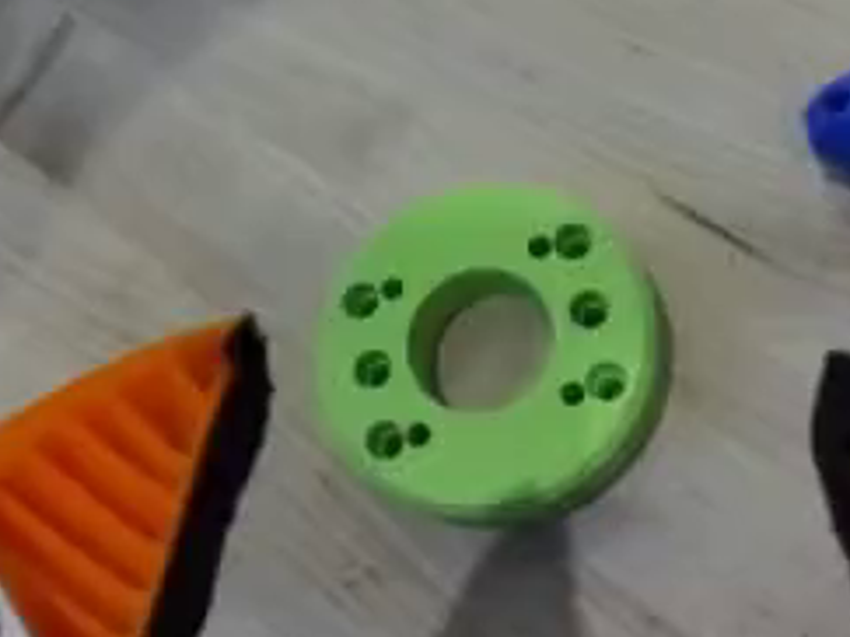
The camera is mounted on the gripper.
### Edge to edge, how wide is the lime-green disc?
0.090m.

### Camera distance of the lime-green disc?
0.309m.

